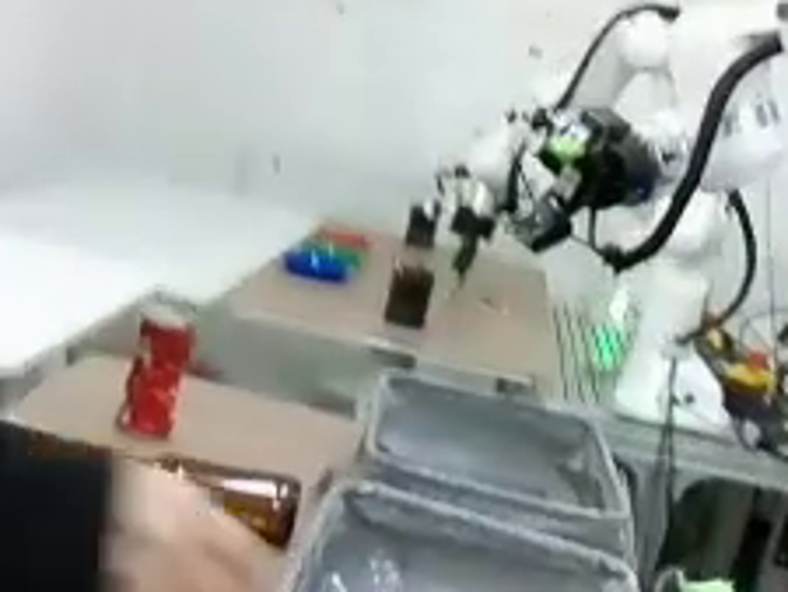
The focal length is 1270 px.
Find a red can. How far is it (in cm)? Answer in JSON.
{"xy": [169, 341], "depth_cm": 114.5}
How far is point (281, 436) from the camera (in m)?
1.250
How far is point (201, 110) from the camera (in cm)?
387.6
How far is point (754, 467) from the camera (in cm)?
202.2
